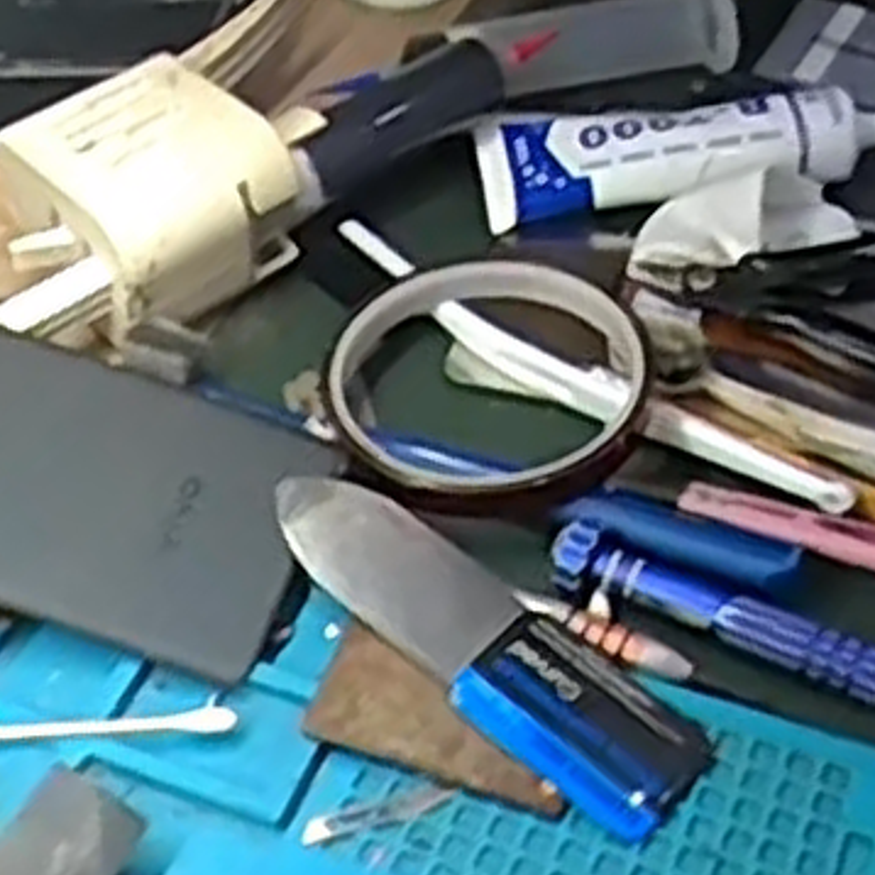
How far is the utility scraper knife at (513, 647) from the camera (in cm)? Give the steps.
Edge pixels: (274, 494), (681, 800)
Physical size across the line of sight ~ 12.0 cm
Size in pixels = sqrt((681 - 274)**2 + (800 - 494)**2) = 509 px
Focal length ~ 1620 px
Depth = focal length * physical size / size in pixels = 1620 * 12.0 / 509 = 38.2 cm
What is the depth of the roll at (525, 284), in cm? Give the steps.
Edge pixels: (319, 385), (650, 385)
Physical size across the line of sight ~ 8.8 cm
Size in pixels = 650 - 319 = 331 px
Depth = focal length * physical size / size in pixels = 1620 * 8.8 / 331 = 43.1 cm
